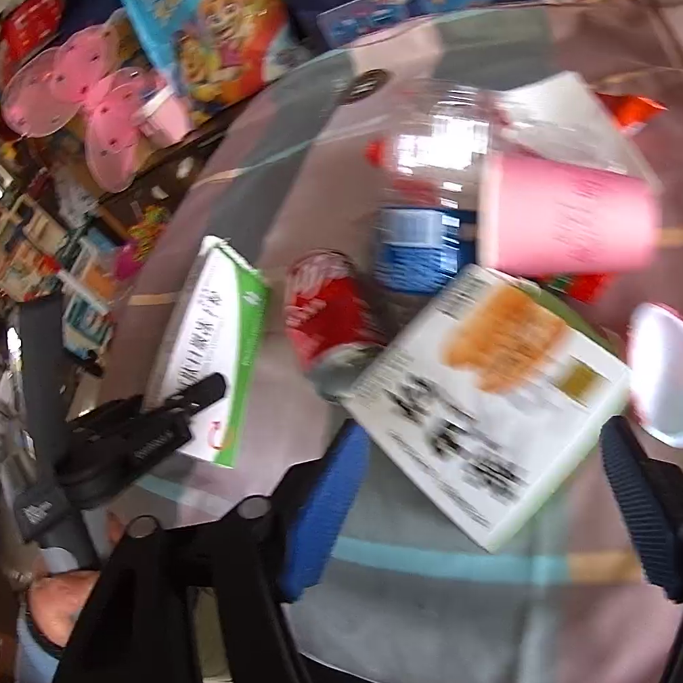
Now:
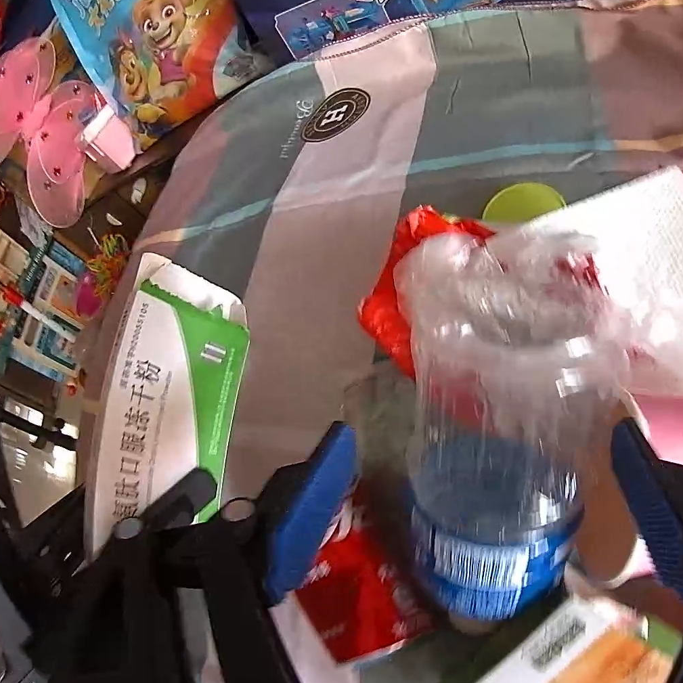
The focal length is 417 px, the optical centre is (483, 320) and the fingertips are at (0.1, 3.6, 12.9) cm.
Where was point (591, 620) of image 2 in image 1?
[491, 277]
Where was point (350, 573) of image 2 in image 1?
[335, 303]
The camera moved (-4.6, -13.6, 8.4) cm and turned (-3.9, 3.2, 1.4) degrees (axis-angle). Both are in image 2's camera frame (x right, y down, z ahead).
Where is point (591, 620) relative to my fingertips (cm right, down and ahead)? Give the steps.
In image 1: (491, 277)
Lens distortion: too large to triangulate
Estimated depth: about 11.2 cm
Right of the camera: about 3.7 cm
Down from the camera: about 10.3 cm
From the fingertips = (right, down, depth) - fingertips = (3.7, 10.3, 11.2) - (0.1, 3.6, 12.9) = (3.6, 6.7, -1.7) cm
If I closed now, would that point be between the fingertips? no
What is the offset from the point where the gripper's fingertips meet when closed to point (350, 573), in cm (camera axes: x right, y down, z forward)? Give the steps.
In image 1: (335, 303)
Lens distortion: too large to triangulate
Estimated depth: about 15.1 cm
Right of the camera: about -5.8 cm
Down from the camera: about 11.0 cm
From the fingertips = (right, down, depth) - fingertips = (-5.8, 11.0, 15.1) - (0.1, 3.6, 12.9) = (-5.9, 7.4, 2.2) cm
If I closed now, would that point be between the fingertips? no
